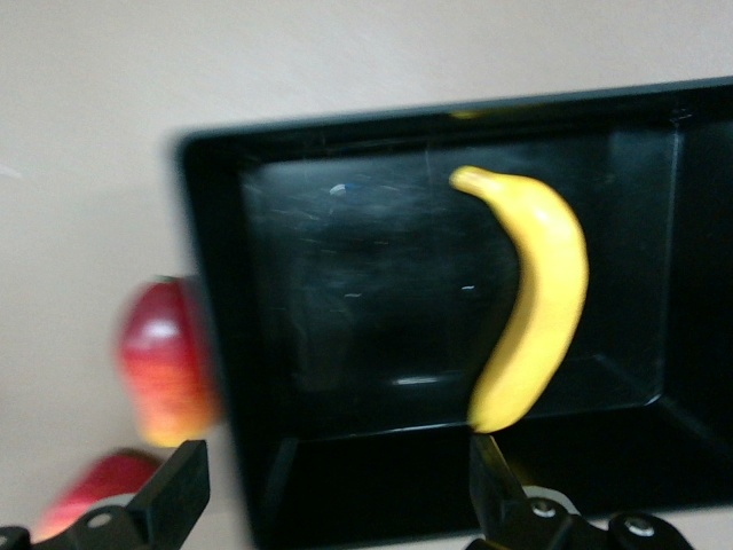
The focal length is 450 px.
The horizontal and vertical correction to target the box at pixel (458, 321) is 76 millimetres right and 16 millimetres up.
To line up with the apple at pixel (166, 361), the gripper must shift left.
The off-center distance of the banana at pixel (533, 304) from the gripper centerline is 120 millimetres right.
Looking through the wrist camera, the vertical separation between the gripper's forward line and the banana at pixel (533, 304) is 34 millimetres up.
